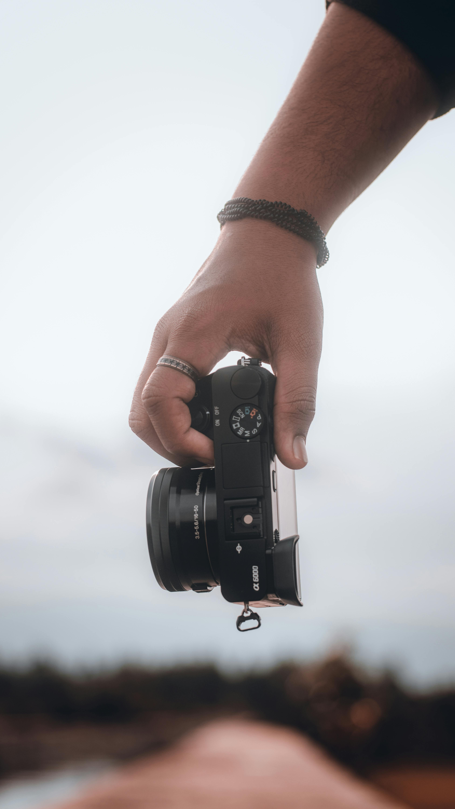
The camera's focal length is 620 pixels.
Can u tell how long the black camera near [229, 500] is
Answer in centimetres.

about 14.1 centimetres

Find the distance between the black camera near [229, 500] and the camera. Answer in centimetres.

about 32.2 centimetres

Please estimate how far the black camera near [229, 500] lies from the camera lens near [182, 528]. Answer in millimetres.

about 36 millimetres

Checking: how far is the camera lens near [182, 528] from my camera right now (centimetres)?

about 33.9 centimetres

